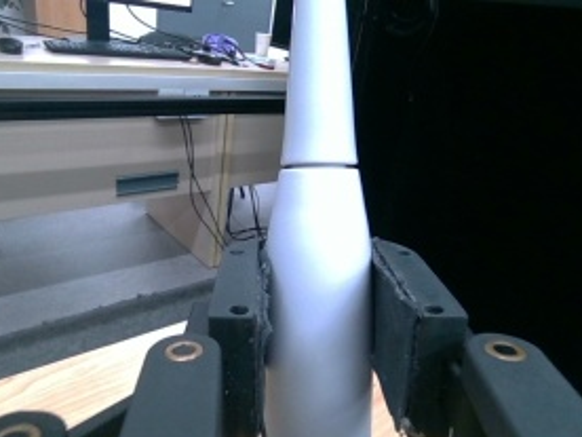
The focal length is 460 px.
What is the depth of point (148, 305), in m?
1.572
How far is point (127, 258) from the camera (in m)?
1.816
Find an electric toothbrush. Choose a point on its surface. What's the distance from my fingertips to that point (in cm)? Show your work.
Where the fingertips would meet: pixel (308, 261), depth ≈ 11.2 cm
Electric toothbrush: pixel (317, 349), depth ≈ 9.5 cm
Forward = object depth - fingertip depth = 9.5 - 11.2 = -1.7 cm
Right of the fingertips ≈ 0.0 cm
Down from the fingertips ≈ 1.8 cm
Total distance = √(forward² + right² + down²) = √((-1.7)² + 0.0² + 1.8²) = 2.5 cm
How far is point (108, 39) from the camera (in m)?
1.462
